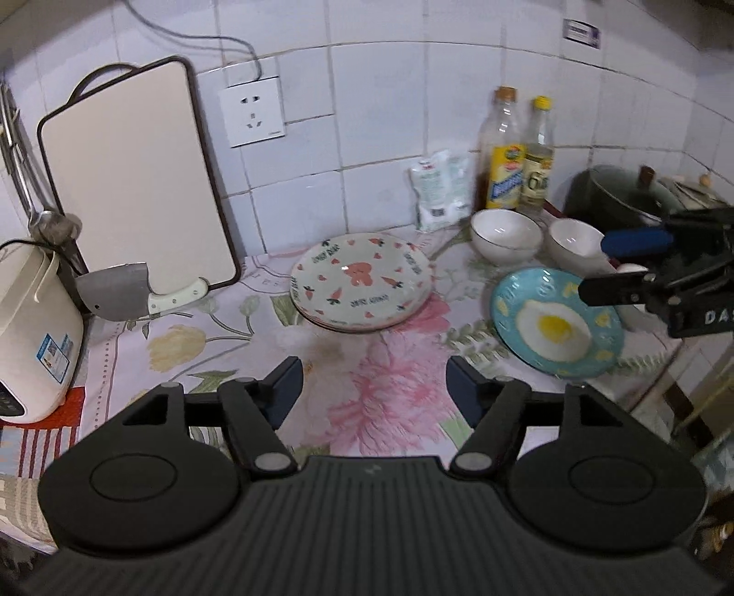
Estimate the distance between the camera and pixel x=520, y=317. Report lengths in m.
0.438 metres
Compare pixel x=563, y=204 with pixel x=395, y=269: which one is closer to the camera?
Pixel x=395, y=269
Please compare pixel x=570, y=241 and pixel x=201, y=339 and say which is nearer to the camera.
Pixel x=201, y=339
Tell me the distance from the camera to pixel x=217, y=212. Report lengths in m.
0.465 metres
What is the distance between the camera and pixel x=464, y=316? Report lengths in m.
0.455 metres
